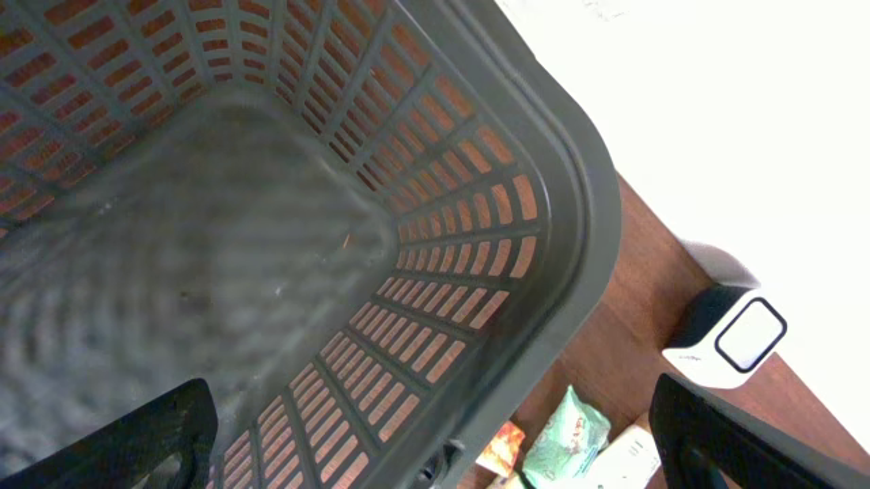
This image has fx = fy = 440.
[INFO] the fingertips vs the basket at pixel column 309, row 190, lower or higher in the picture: Lower.
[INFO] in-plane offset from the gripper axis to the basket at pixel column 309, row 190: Left 121 mm / down 65 mm.
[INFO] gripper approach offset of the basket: 327 mm.
